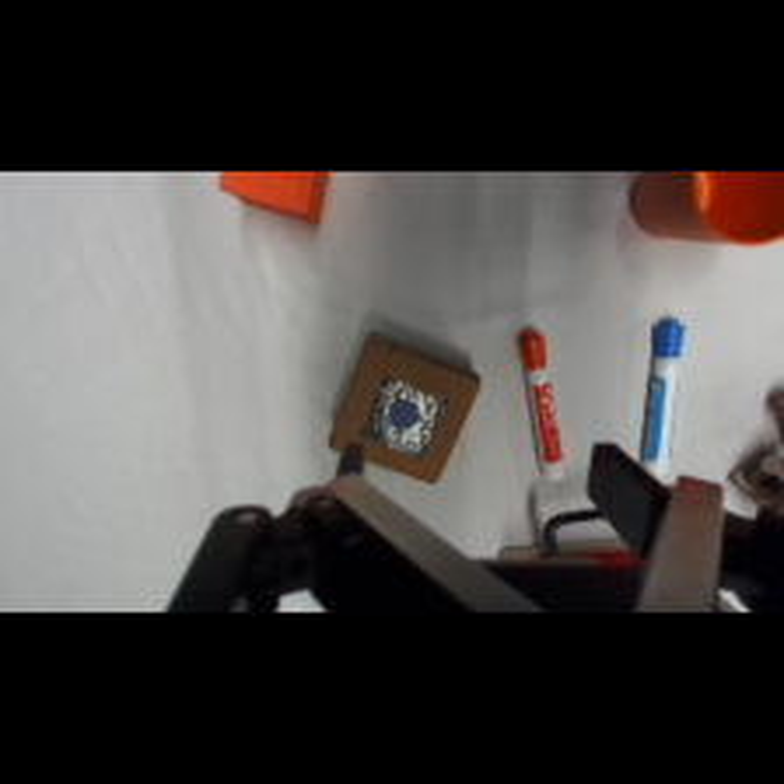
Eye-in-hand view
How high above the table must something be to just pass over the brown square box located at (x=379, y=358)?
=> It reaches 0.037 meters.
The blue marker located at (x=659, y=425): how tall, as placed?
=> I'd say 0.018 meters.
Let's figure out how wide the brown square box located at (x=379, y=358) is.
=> 0.085 meters, roughly.
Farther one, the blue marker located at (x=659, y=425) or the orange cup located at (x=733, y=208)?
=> The blue marker is more distant.
